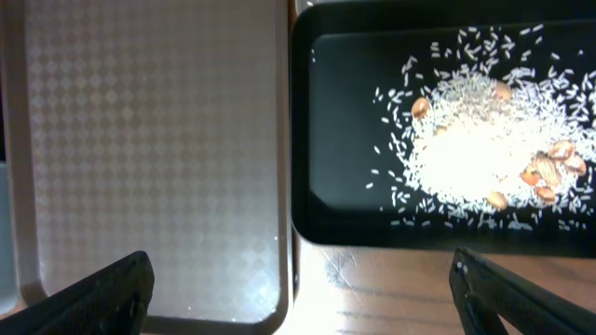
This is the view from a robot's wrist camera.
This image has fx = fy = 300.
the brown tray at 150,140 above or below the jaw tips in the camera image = above
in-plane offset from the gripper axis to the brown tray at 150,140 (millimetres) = left 146 and down 30
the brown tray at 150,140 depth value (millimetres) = 300
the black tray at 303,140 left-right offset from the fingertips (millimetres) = right 6
